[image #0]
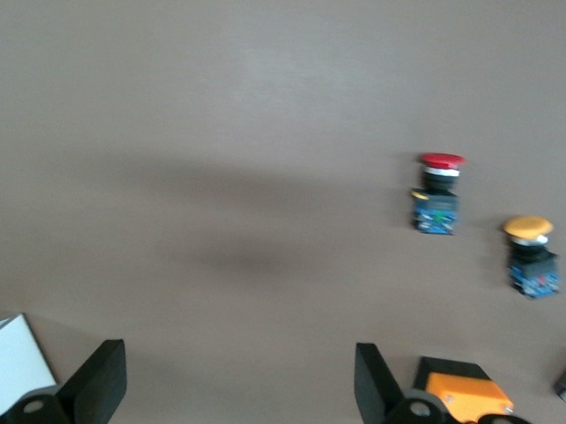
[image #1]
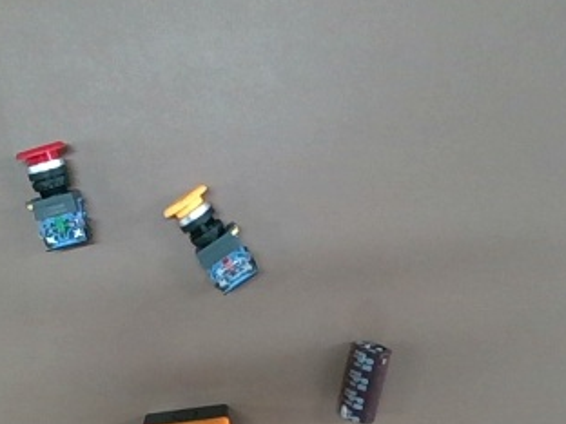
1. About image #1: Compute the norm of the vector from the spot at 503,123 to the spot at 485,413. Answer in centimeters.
approx 23.7 centimeters
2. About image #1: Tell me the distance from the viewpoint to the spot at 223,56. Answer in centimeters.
I'd estimate 54.7 centimeters.
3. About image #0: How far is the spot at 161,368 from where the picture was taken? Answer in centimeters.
Roughly 44.9 centimeters from the viewpoint.
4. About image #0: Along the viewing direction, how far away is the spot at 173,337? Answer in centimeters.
The camera is 44.0 centimeters from the spot at 173,337.
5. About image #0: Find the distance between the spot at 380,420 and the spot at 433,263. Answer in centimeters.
Close to 34.2 centimeters.
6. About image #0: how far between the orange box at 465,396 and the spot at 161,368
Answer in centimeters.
About 32.8 centimeters apart.
